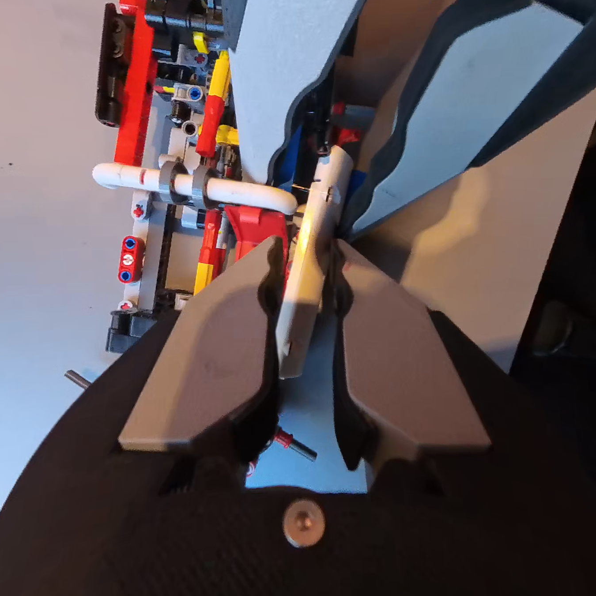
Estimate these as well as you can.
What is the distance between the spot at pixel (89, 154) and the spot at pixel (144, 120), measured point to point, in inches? 2.7
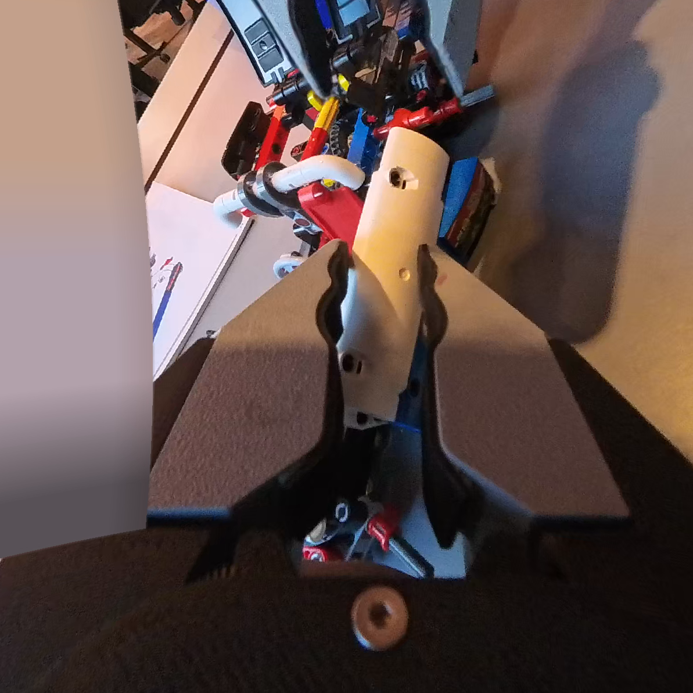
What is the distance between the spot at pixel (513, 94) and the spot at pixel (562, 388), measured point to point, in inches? 6.2
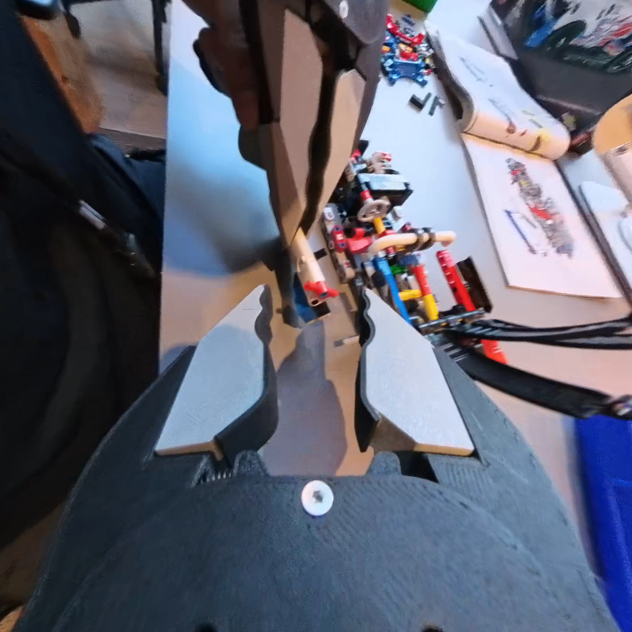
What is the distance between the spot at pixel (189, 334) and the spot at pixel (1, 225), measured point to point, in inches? 3.9
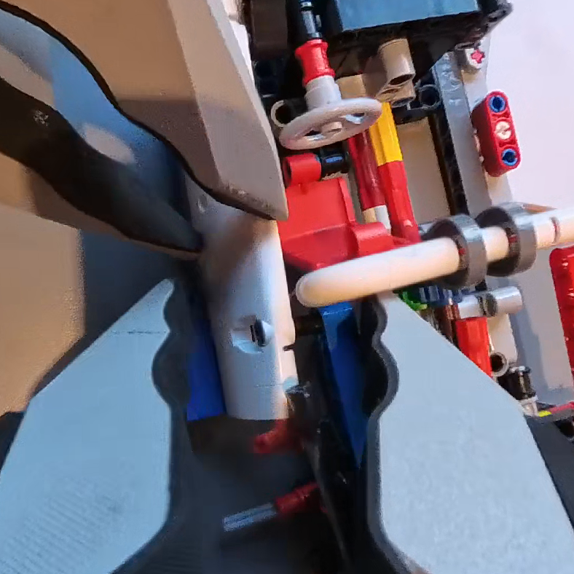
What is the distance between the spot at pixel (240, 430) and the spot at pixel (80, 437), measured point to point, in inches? 3.5
